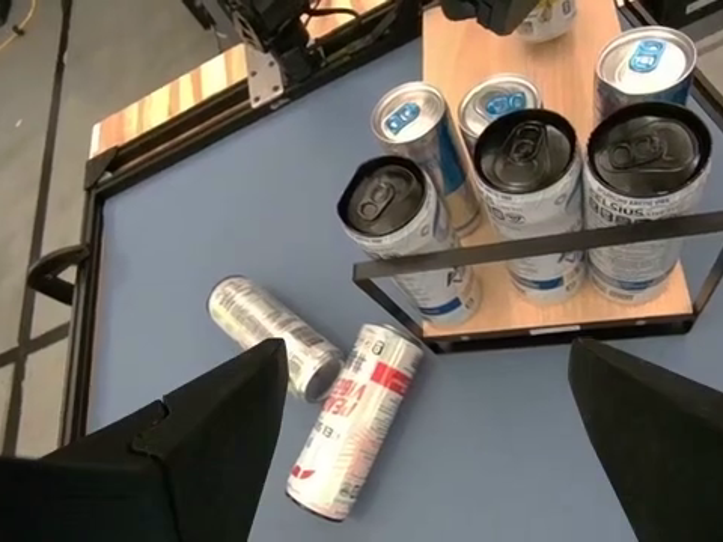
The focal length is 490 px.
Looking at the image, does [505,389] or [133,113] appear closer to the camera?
[505,389]

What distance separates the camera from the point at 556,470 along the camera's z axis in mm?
361

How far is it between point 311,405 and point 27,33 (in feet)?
13.844

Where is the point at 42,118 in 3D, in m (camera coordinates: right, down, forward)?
(-1.807, -0.868, 2.838)

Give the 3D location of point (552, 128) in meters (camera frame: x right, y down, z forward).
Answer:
(0.102, -0.076, 0.256)

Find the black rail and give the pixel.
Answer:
(547, 240)

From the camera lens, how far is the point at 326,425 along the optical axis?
39.2cm

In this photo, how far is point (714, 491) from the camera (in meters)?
0.064

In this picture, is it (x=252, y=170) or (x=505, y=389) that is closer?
(x=505, y=389)

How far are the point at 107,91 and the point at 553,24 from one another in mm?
2798

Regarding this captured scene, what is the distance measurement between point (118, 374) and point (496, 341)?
440 millimetres

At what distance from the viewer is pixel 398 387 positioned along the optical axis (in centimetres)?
40.5

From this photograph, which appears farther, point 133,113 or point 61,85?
point 61,85

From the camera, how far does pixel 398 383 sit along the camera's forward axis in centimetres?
40.4

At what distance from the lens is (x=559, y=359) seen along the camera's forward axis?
0.396 metres

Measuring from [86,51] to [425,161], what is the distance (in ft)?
11.169

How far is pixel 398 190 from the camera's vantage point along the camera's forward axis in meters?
0.278

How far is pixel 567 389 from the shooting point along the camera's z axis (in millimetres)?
383
